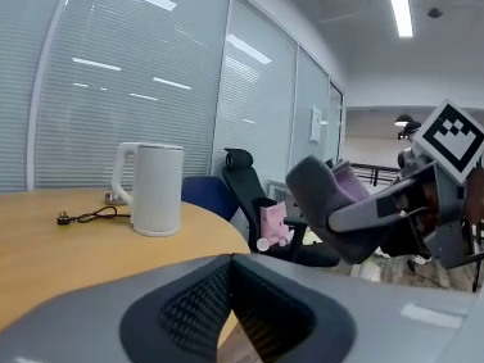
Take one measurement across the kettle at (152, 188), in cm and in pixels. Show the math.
Real span ≈ 20.2 cm
Edges: (110, 186), (181, 191)
Span in pixels = √((181 − 110)² + (191 − 186)²) = 71 px
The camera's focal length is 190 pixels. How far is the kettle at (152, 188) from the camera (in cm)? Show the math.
Depth = focal length × real span / span in pixels = 190 × 20.2 / 71 = 54.1 cm
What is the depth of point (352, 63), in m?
3.589
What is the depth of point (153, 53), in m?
1.015
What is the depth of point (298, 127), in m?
2.278
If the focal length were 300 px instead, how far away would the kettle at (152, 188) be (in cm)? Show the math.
Depth = focal length × real span / span in pixels = 300 × 20.2 / 71 = 85.4 cm
